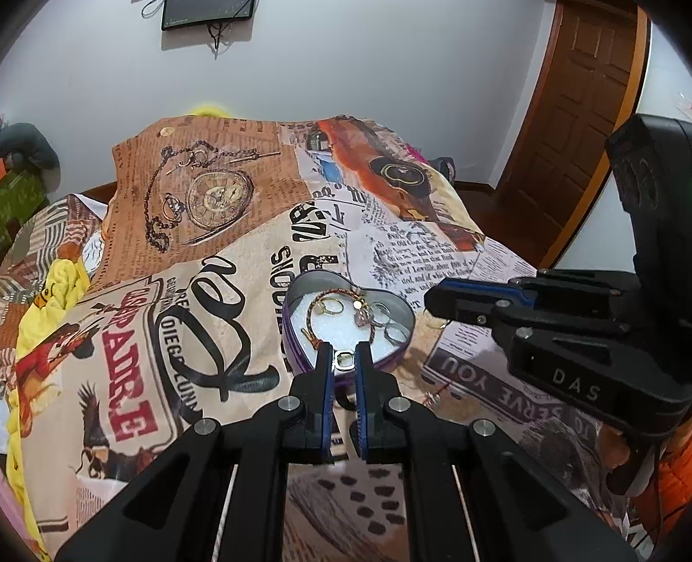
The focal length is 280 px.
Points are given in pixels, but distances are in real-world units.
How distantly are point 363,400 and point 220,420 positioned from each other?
13.2 centimetres

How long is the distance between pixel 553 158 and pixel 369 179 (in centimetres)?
170.4

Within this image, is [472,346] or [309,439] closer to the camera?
[309,439]

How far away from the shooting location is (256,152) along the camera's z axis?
1.592 ft

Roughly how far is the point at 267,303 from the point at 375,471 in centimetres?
15.8

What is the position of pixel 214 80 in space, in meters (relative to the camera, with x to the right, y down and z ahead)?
(-0.597, -0.915, 0.890)

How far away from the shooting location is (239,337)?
21.2cm

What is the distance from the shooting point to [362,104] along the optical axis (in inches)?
49.21

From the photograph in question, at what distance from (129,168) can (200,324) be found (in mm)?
438

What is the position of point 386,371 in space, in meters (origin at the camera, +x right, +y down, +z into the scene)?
(0.030, 0.066, 0.193)

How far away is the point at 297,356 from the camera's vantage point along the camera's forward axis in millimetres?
171

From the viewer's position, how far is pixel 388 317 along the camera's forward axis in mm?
215

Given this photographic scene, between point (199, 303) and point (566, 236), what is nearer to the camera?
point (199, 303)

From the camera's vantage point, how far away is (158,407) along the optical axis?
15.4 cm

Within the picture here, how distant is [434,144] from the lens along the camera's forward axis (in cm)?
159.0

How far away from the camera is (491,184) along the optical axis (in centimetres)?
199.5

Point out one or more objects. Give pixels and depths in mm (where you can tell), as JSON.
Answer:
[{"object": "wooden door", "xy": [582, 106]}, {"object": "pinkish pendant", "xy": [361, 316], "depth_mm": 213}, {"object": "heart-shaped tin", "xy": [296, 347], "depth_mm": 174}, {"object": "small square-framed ring", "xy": [344, 358]}, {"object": "braided red-and-gold cord bracelet", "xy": [309, 319]}]

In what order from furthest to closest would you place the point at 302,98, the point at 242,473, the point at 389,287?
the point at 302,98 → the point at 389,287 → the point at 242,473
